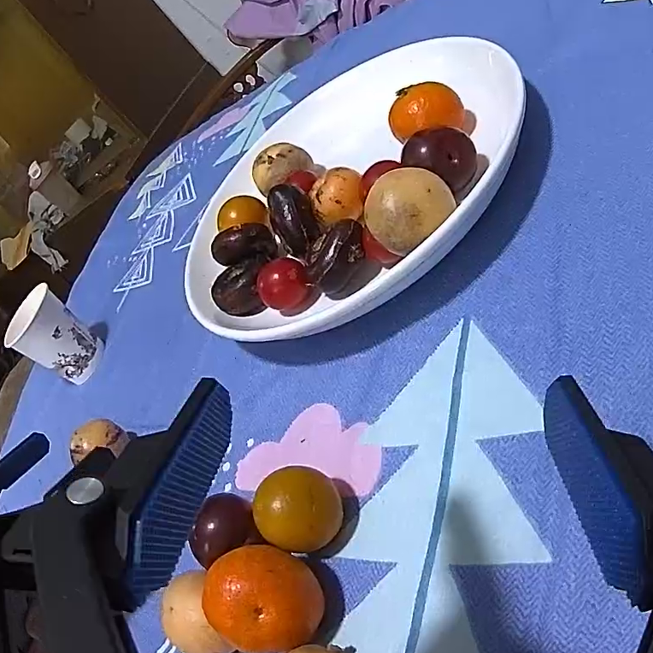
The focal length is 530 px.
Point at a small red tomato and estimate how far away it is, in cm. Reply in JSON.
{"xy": [284, 285], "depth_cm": 28.3}
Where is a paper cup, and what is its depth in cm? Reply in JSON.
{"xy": [42, 327], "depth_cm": 39.3}
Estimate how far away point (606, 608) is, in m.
0.13
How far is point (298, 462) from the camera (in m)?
0.24
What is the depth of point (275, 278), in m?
0.28
